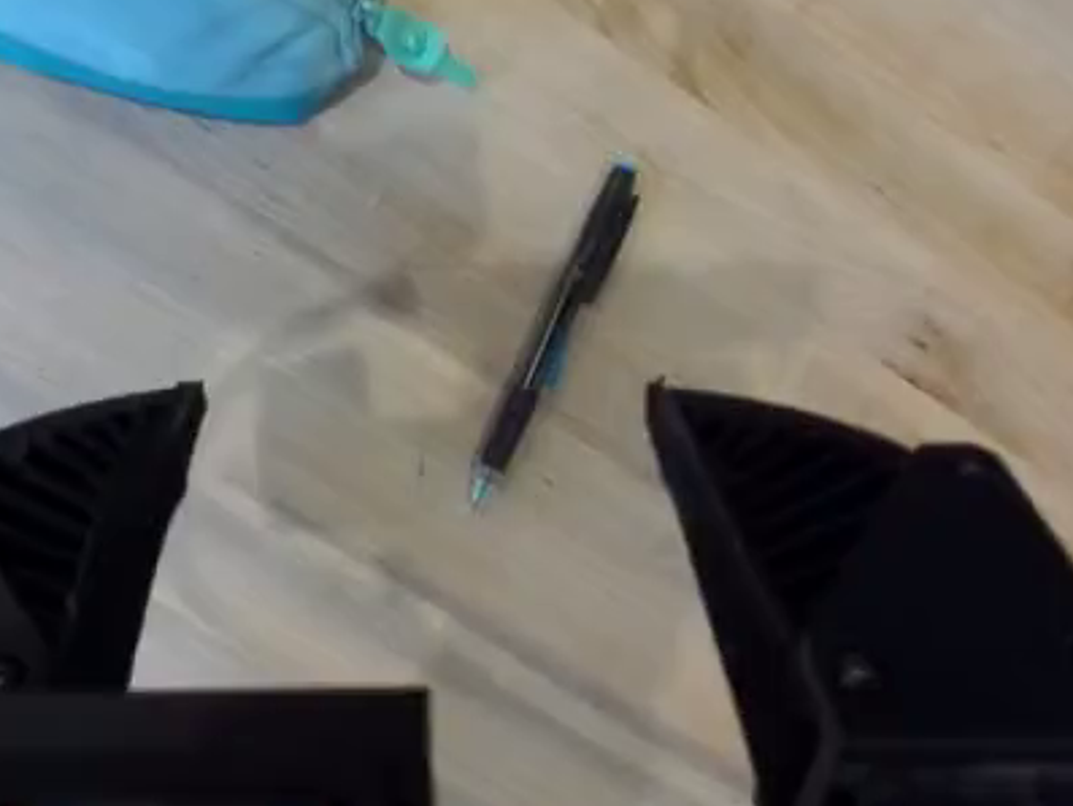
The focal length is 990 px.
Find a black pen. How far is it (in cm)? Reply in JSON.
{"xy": [587, 266], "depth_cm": 38.3}
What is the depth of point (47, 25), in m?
0.330
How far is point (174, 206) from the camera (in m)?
0.383
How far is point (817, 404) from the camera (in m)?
0.399
